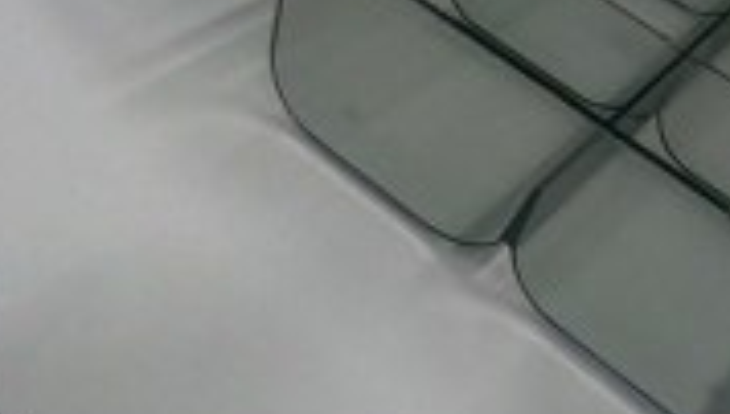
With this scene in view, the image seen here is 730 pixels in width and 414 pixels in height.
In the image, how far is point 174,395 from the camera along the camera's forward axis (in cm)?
13.8

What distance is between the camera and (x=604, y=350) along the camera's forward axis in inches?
6.28

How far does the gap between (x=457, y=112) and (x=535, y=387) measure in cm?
5.0

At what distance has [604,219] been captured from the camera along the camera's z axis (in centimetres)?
14.4

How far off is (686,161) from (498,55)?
0.269 ft

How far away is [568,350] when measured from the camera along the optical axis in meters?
0.163

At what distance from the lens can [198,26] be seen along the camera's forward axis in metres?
0.197

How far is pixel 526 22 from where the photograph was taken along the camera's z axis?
0.222 m

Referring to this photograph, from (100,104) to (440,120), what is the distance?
0.069 m

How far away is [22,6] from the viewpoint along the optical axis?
189 mm

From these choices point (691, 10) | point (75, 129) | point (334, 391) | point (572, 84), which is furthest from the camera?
point (691, 10)

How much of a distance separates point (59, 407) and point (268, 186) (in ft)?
0.195

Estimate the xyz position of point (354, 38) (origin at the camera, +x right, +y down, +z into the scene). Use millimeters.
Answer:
(-2, -29, 158)

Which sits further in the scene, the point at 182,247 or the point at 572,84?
the point at 572,84

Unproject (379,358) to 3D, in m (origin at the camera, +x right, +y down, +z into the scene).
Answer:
(0.002, 0.026, 0.152)

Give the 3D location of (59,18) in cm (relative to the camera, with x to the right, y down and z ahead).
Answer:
(-6.6, -4.1, 18.9)

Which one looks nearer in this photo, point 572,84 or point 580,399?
point 580,399

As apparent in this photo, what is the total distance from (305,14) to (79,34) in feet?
0.184

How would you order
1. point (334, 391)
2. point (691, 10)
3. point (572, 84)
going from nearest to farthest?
1. point (334, 391)
2. point (572, 84)
3. point (691, 10)

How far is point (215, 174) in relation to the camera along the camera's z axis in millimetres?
170

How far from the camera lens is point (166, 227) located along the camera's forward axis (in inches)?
6.27
